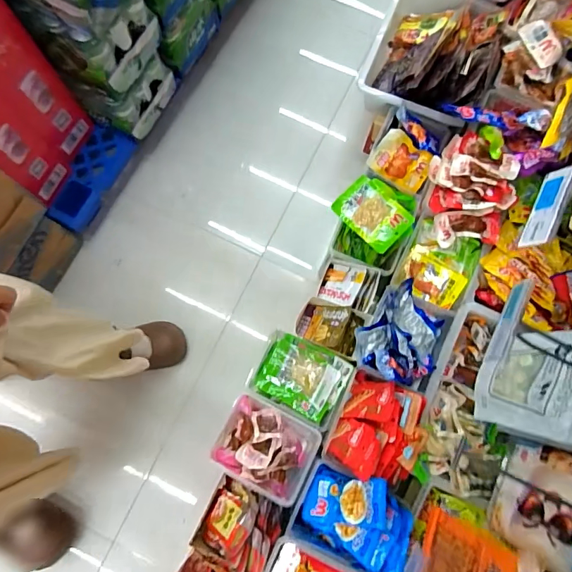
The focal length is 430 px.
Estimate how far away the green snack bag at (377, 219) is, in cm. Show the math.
Endpoints: (351, 184), (405, 235)
Physical span ≈ 16.4 cm
Span in the image = sqrt((405 - 351)^2 + (235 - 184)^2) = 74 px
Distance = focal length * physical span / span in the image = 430 * 16.4 / 74 = 95.3 cm
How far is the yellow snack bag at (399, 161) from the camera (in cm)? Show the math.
Endpoints: (377, 144), (426, 179)
Physical span ≈ 14.0 cm
Span in the image = sqrt((426 - 377)^2 + (179 - 144)^2) = 60 px
Distance = focal length * physical span / span in the image = 430 * 14.0 / 60 = 100.3 cm
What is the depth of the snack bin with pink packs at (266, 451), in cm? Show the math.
Endpoints: (223, 426), (308, 472)
Physical span ≈ 20.5 cm
Span in the image = sqrt((308 - 223)^2 + (472 - 426)^2) = 97 px
Distance = focal length * physical span / span in the image = 430 * 20.5 / 97 = 90.9 cm
